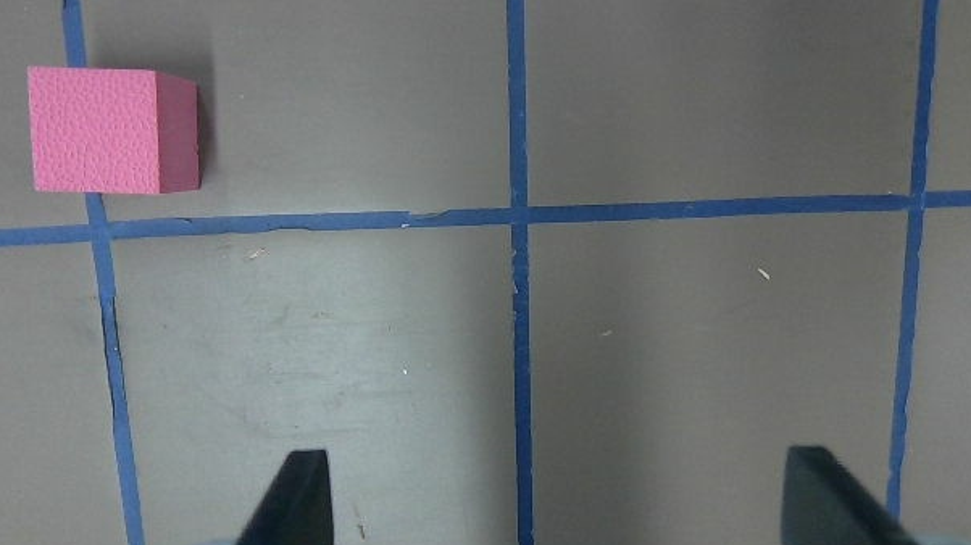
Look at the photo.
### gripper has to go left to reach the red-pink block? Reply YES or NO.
YES.

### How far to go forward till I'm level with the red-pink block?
21.7 centimetres.

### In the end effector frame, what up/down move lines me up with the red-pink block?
Up: 6.8 centimetres.

